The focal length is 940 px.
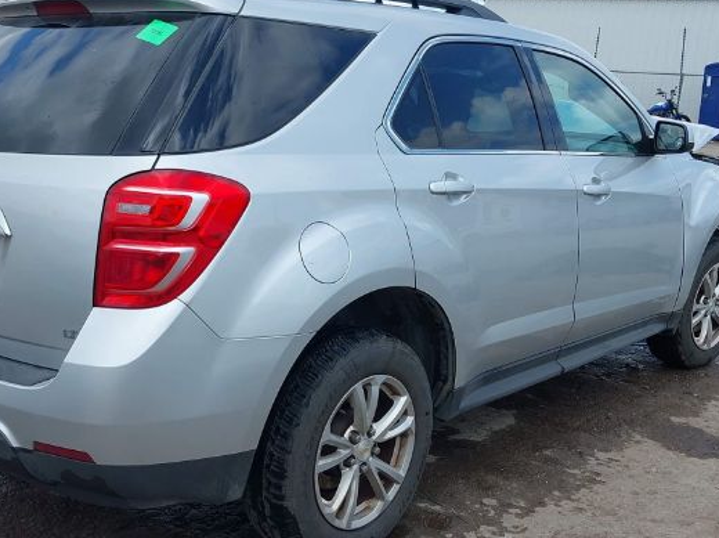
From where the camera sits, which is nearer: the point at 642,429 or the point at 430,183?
the point at 430,183

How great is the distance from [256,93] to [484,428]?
7.37ft

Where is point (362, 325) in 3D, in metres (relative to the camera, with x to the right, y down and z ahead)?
(0.01, 0.19, 3.16)

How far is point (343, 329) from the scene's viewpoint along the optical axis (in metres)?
3.00

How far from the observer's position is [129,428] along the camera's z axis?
2474mm

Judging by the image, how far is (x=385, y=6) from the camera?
3.51 metres

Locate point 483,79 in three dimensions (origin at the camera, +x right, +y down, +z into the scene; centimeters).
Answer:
(49, -74, 372)

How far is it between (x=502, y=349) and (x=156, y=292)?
64.7 inches

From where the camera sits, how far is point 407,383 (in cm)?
318

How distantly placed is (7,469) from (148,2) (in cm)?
144

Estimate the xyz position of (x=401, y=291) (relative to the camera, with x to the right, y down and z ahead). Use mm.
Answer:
(139, 73, 3120)

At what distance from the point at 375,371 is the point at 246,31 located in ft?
3.70

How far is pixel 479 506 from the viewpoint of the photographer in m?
3.60

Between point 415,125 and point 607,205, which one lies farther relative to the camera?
point 607,205

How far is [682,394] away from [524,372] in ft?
5.04

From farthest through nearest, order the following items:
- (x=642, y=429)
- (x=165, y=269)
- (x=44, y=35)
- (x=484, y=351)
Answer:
(x=642, y=429) → (x=484, y=351) → (x=44, y=35) → (x=165, y=269)

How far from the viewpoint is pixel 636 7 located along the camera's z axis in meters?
29.2

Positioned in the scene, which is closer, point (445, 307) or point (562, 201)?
point (445, 307)

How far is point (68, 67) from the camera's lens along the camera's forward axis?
2.85 m

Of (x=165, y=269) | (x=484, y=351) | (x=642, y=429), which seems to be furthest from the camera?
(x=642, y=429)

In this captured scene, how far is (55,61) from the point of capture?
2.89m

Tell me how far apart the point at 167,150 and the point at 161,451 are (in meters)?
0.82

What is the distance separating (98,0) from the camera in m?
2.91
